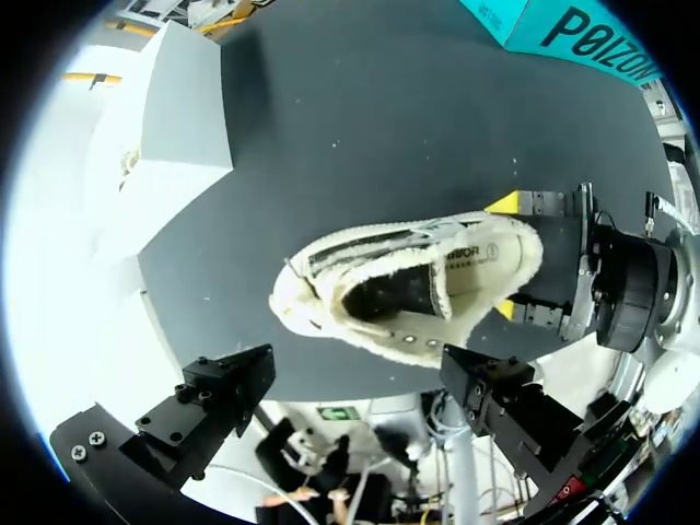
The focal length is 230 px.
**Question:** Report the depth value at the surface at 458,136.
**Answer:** 7.5 in

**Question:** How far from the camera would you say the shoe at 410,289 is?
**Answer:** 6.6 in

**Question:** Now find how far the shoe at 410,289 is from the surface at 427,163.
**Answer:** 5.1 in

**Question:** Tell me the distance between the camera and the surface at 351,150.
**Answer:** 8.6 in

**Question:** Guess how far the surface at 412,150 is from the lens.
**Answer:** 8.1 in

